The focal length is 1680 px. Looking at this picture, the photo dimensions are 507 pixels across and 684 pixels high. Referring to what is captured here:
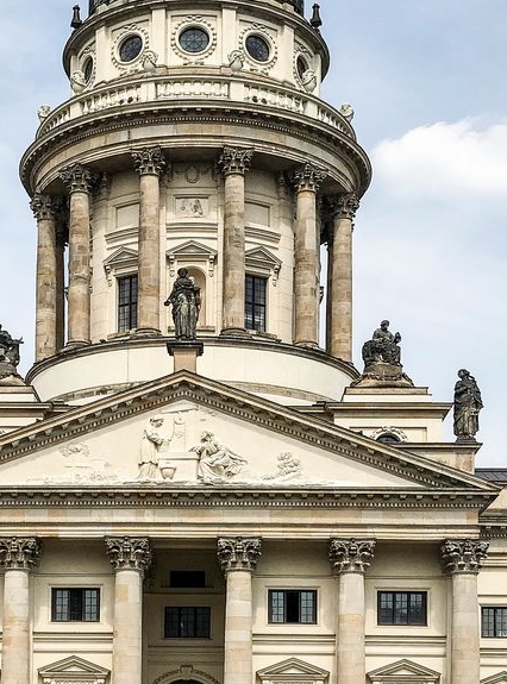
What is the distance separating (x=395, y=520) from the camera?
201ft

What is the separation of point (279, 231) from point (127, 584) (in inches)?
848

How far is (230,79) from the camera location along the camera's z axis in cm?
7481

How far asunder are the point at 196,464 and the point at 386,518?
719 centimetres

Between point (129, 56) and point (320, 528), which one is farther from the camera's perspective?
point (129, 56)

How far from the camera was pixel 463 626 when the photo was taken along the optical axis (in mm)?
61246

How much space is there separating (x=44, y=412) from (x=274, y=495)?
560 inches

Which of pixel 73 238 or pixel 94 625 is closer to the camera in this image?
pixel 94 625

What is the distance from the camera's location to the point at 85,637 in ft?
203

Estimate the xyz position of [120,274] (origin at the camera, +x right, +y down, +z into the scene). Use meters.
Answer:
(-5.99, -3.06, 75.53)

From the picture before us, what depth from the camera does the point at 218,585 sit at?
65101 mm

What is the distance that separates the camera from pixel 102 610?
62.1 meters

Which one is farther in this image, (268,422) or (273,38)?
(273,38)

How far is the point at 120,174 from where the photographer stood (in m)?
76.6

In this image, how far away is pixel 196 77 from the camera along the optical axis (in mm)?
74658

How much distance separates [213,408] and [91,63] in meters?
24.4

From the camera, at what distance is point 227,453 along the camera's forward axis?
61.5 m

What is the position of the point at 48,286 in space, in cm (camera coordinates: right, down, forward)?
(-966, -263, 7866)

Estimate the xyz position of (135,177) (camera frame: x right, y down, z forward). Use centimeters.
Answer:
(-537, -745, 7589)

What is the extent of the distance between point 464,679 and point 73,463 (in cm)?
1626

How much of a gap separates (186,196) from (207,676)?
73.0 feet
